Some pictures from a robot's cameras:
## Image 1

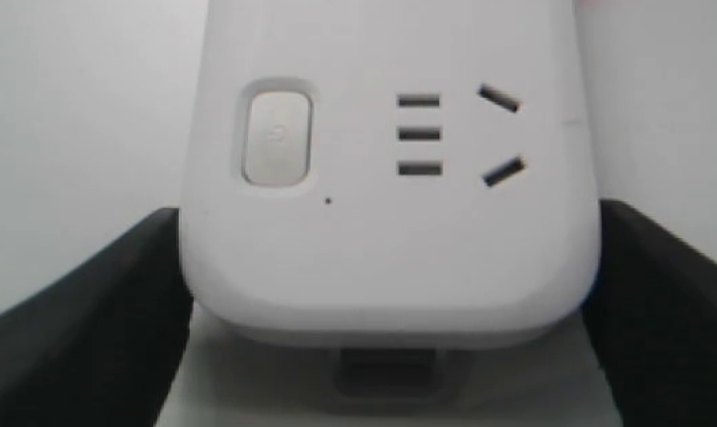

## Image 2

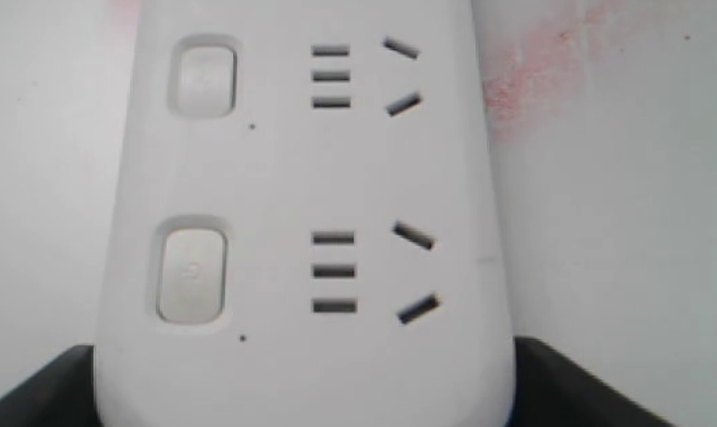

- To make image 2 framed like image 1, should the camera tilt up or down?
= down
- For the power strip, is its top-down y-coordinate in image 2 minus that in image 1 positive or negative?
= positive
